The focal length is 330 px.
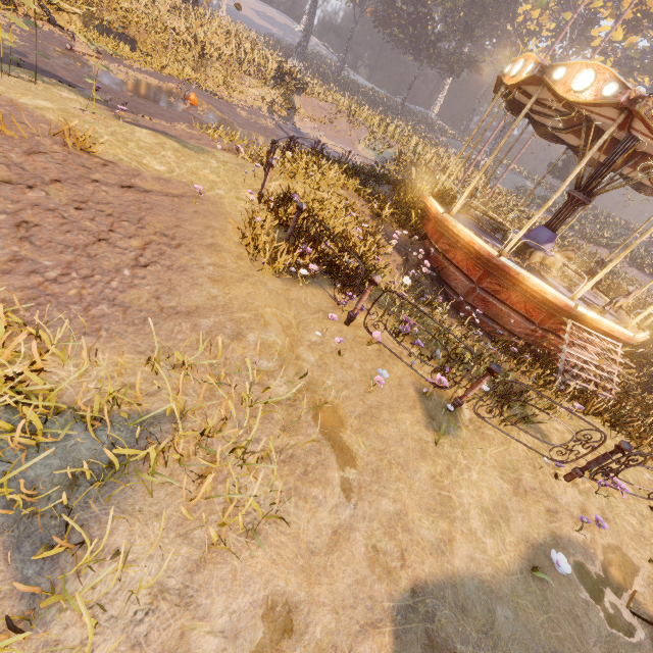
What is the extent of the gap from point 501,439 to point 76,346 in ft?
17.6

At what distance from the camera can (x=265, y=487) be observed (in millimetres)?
2795

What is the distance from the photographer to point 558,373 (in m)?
7.51

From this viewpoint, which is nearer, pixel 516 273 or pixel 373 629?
pixel 373 629

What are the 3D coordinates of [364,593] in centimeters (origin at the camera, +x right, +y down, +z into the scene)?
(30, 211, 258)

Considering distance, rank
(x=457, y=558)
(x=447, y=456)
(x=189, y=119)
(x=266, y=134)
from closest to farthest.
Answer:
(x=457, y=558) < (x=447, y=456) < (x=189, y=119) < (x=266, y=134)

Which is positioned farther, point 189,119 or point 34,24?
point 189,119

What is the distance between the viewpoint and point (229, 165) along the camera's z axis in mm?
7898

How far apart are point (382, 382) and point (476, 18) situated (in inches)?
2183

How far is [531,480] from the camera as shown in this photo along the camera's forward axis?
14.6ft

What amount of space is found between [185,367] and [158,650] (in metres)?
2.11

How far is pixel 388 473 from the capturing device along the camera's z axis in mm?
3504

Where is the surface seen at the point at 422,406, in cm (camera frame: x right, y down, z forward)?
(135, 112, 457)

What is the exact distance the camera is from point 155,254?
4.45 meters

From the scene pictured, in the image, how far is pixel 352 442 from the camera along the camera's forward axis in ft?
11.8

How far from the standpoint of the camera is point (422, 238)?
34.4 ft

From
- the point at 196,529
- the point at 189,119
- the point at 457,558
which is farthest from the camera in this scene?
the point at 189,119

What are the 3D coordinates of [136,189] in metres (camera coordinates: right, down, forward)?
(-3.11, -2.24, 5.34)

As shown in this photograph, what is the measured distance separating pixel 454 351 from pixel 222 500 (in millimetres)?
5164

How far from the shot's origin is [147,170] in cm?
600

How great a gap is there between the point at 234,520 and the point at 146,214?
4.52m

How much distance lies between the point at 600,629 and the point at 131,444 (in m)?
4.84

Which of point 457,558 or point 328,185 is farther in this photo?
point 328,185
